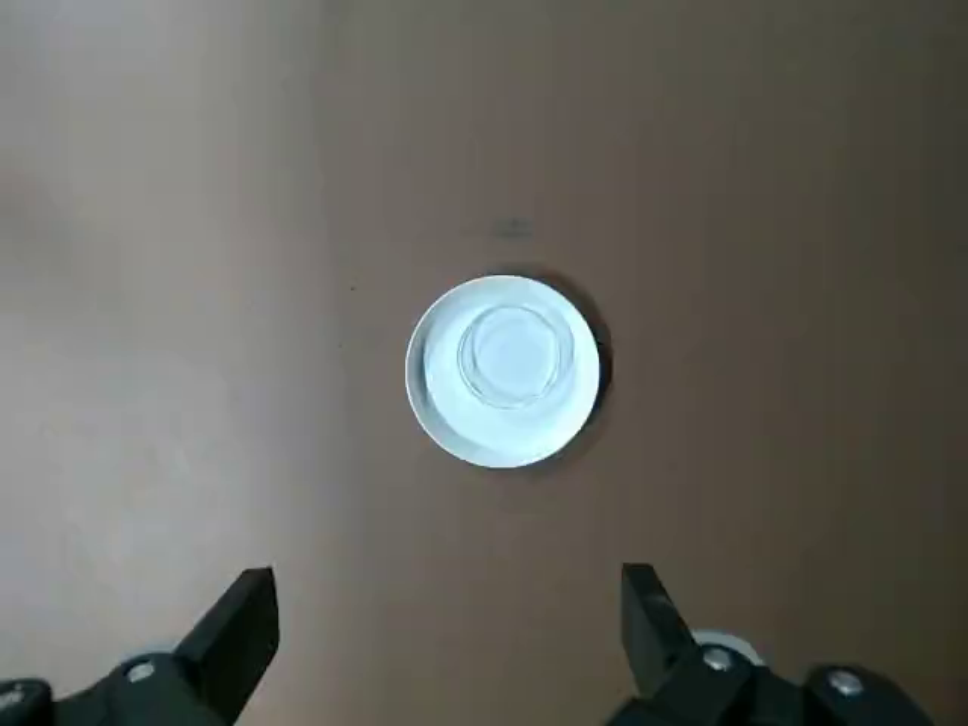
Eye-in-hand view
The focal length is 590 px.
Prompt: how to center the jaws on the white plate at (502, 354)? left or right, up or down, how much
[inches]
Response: Shift 0.9 inches to the right and 0.7 inches up.

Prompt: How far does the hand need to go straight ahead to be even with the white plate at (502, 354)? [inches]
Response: About 16.5 inches, forward only.

